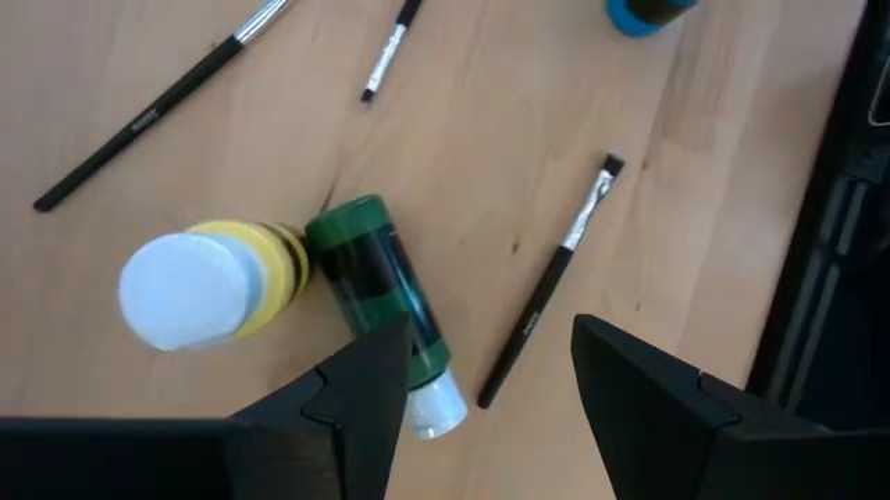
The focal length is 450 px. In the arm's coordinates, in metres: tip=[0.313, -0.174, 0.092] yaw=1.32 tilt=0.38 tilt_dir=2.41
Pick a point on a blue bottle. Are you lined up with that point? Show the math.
Blue bottle: at (644, 20)
Where the gripper would land: (433, 292)
Error right in the image ≈ 0.092 m
Error up in the image ≈ 0.123 m
Image right, in the arm's axes = (cos(yaw), sin(yaw)) = (cos(1.32), sin(1.32)) = (0.248, 0.969)
Image up, in the arm's axes = (-sin(yaw), cos(yaw)) = (-0.969, 0.248)
Move = error right × image right + error up × image up = 0.092 × (0.248, 0.969) + 0.123 × (-0.969, 0.248) = (-0.096, 0.120) m
New position = tip + move = (0.313, -0.174) + (-0.096, 0.120) = (0.217, -0.054) m
Distance to move = √((-0.096)² + 0.120²) = 0.154 m
Lined up (within 0.02 m)? 0.154 ≥ 0.02, so no
